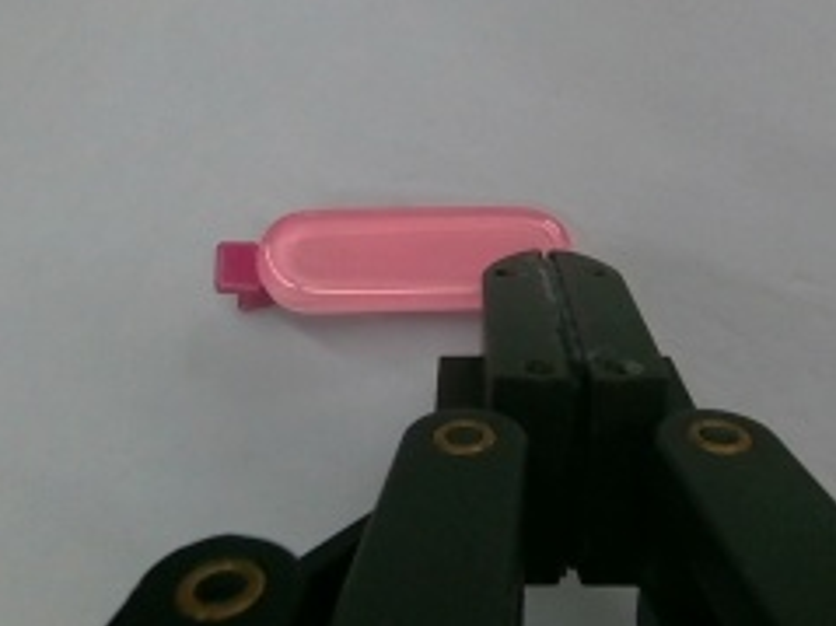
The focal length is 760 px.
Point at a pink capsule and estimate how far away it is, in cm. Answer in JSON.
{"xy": [341, 260], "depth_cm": 11.3}
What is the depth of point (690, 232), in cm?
11.5
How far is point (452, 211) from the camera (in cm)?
11.6
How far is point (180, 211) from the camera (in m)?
0.126
